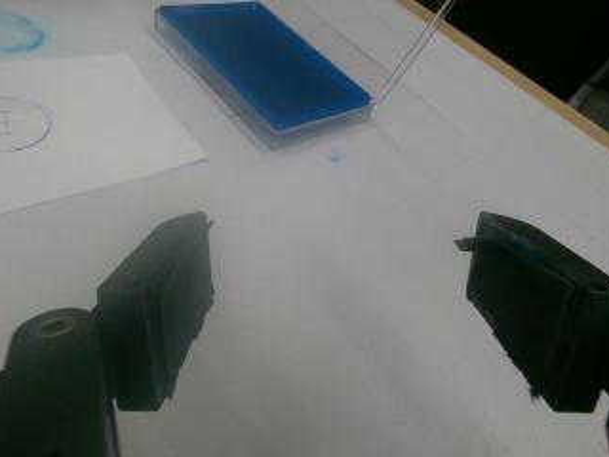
I'm wondering how far pixel 564,416 is from pixel 261,197. Give it in m.
Answer:
About 0.172 m apart.
From this vantage point, how far off is pixel 564,416, in m?
Answer:
About 0.181 m from the camera.
Pick the nearer of pixel 592,250 and pixel 297,210.
Answer:
Pixel 297,210, I think.
Find the real distance, not the image one, between pixel 404,315 and pixel 592,250. Give it in m.
Answer:
Around 0.164 m, point to point.
For this photo, is pixel 61,240 or pixel 351,254 closer to the camera?
Answer:
Pixel 61,240 is the nearer one.
For this image, determine the depth of pixel 404,315. Give it in m.
Answer:
The camera is 0.191 m from pixel 404,315.
Could you estimate how far pixel 261,197 is from the camera, in m?
Answer:
I'd estimate 0.214 m.
How far is pixel 61,240 to pixel 351,254, in m?
Answer:
Roughly 0.127 m.
